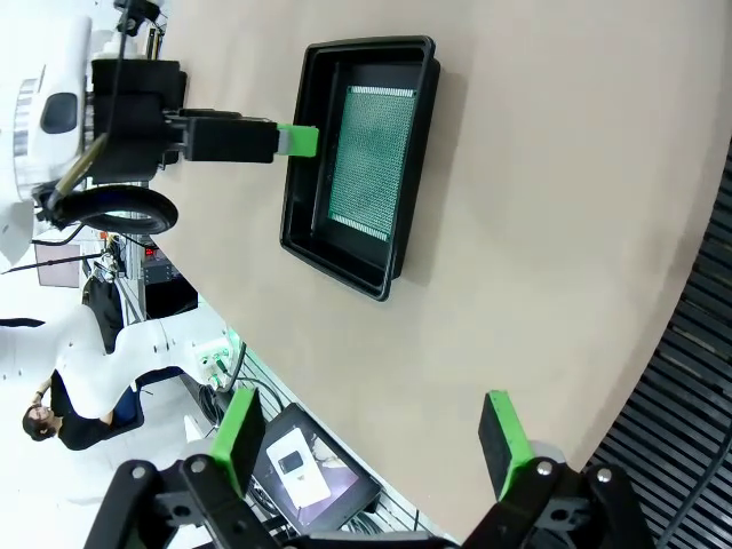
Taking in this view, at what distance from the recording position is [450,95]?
26.0cm

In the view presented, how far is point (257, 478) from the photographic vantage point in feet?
2.108

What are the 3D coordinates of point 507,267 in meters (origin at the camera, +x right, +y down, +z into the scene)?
(0.091, -0.011, 0.253)

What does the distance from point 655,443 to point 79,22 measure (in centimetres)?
40.0

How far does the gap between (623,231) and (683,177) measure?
0.155 feet

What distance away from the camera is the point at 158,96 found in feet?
0.740

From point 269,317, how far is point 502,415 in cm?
39.8

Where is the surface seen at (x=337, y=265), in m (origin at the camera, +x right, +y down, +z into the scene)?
(-0.022, -0.015, 0.332)

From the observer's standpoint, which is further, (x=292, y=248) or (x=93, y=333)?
(x=93, y=333)

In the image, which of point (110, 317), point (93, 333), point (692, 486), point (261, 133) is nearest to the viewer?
point (692, 486)

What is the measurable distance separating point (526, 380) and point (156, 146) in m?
0.290

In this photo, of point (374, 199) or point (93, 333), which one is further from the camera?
point (93, 333)

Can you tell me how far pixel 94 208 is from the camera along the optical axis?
9.47 inches

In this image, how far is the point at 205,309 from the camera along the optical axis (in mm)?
909

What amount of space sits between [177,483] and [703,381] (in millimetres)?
230

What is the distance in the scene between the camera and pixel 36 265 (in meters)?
2.016

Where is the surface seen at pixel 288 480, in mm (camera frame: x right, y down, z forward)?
(-129, 330, 625)

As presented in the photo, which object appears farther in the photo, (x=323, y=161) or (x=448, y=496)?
(x=323, y=161)

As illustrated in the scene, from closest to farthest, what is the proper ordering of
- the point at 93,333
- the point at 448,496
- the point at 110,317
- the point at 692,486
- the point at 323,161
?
the point at 692,486 → the point at 448,496 → the point at 323,161 → the point at 93,333 → the point at 110,317

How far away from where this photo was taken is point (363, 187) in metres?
0.334

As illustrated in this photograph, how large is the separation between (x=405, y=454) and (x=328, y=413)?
0.352ft

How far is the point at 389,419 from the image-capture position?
13.91 inches

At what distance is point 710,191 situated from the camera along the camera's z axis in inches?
6.00
